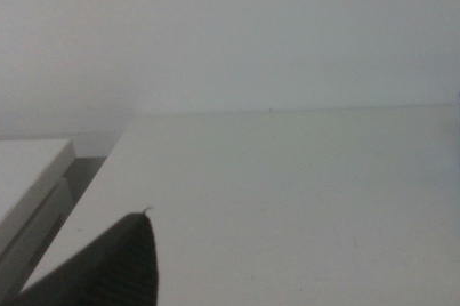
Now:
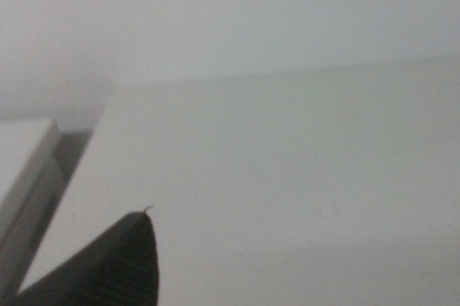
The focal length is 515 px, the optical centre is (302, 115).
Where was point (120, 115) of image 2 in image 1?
[137, 140]
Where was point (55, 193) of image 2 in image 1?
[63, 214]
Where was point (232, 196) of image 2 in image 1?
[243, 224]
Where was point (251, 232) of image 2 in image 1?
[261, 260]
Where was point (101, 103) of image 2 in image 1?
[119, 128]
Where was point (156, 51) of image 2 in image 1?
[179, 80]
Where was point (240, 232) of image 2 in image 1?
[249, 259]
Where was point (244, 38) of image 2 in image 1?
[267, 72]
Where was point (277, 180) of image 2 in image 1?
[291, 211]
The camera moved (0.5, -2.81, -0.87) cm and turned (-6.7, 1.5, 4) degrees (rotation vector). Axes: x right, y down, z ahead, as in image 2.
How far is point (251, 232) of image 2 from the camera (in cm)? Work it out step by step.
In image 1: (261, 260)
Lens distortion: small
With the camera's turn undone = (261, 260) rotated by (6.7, -1.5, -4) degrees = (257, 200)
Shift in y = 200 − 232 = -32 px
Pixels from centre = 200 − 115 = 85 px
Depth = (focal length × move down − pixels from centre × move ahead) / shift = (515 × (-2.81) − 85 × (-0.87)) / (-32) = (-1447.15 − (-73.95)) / (-32) = -1373.2 / (-32) = 42.9 cm
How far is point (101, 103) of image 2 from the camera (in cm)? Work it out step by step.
In image 1: (119, 128)
Lens distortion: small
With the camera's turn undone = (119, 128) rotated by (6.7, -1.5, -4) degrees = (102, 81)
Shift in y = 81 − 103 = -22 px
Pixels from centre = 81 − 115 = -34 px
Depth = (focal length × move down − pixels from centre × move ahead) / shift = (515 × (-2.81) − (-34) × (-0.87)) / (-22) = (-1447.15 − 29.58) / (-22) = -1476.73 / (-22) = 67.1 cm
